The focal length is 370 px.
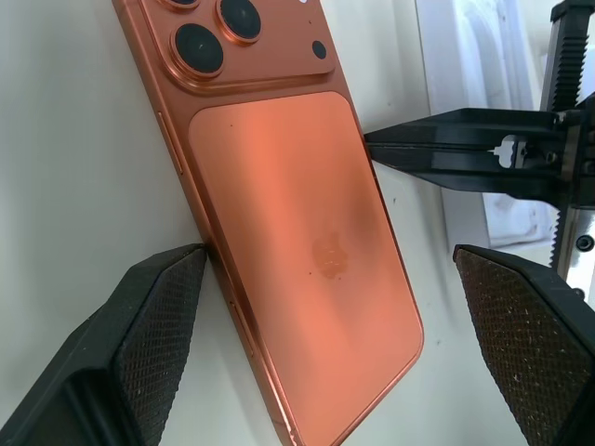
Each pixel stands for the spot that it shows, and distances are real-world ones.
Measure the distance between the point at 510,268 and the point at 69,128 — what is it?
0.10m

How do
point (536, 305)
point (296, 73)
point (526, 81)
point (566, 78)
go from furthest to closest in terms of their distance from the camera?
point (526, 81)
point (566, 78)
point (296, 73)
point (536, 305)

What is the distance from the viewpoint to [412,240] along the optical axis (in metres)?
0.17

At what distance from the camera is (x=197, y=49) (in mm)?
91

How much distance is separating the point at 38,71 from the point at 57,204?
0.03 meters

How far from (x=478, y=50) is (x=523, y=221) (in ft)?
0.34

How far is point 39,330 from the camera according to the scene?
0.259ft

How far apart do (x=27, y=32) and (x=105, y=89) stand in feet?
0.06

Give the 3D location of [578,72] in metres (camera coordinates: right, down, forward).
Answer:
(0.114, -0.062, 0.147)

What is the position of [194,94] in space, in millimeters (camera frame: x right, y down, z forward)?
(-26, -32, 91)

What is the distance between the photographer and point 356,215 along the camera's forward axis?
0.13 metres

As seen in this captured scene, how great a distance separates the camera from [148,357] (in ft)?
0.21

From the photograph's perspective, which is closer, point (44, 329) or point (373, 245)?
point (44, 329)

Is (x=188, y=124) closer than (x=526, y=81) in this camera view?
Yes

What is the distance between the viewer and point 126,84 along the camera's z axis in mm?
95

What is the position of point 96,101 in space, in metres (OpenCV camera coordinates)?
(-0.050, -0.030, 0.090)

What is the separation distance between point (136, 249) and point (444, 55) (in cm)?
18.0

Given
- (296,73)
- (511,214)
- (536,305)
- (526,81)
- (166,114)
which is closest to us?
(536,305)

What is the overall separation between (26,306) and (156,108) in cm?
5.3

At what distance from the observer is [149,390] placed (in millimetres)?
65

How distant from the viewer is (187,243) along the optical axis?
100 millimetres

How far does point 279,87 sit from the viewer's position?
10.9cm
